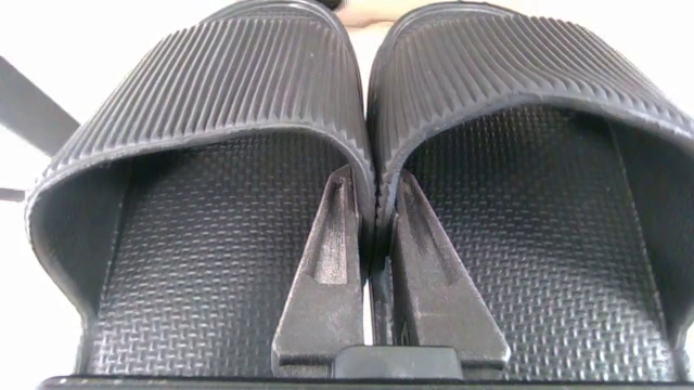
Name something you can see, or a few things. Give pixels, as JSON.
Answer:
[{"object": "black slippers", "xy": [217, 152]}]

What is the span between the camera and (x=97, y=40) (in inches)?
15.67

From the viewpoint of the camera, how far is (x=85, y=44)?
1.336ft

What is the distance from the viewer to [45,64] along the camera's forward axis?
44.0cm
